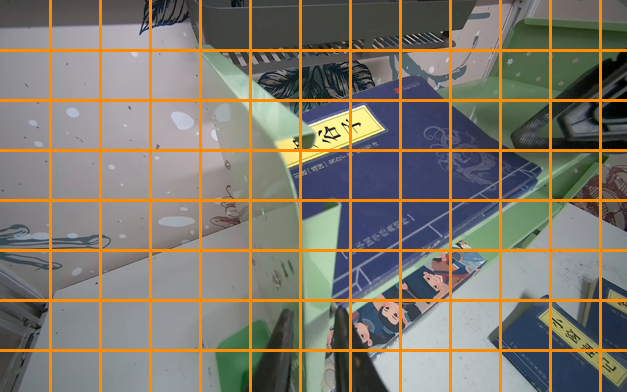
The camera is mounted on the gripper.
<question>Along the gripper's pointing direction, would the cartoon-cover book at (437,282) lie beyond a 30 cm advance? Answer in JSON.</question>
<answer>{"answer": false}</answer>
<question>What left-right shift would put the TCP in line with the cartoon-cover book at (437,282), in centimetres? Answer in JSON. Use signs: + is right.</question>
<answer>{"right_cm": 14.4}</answer>
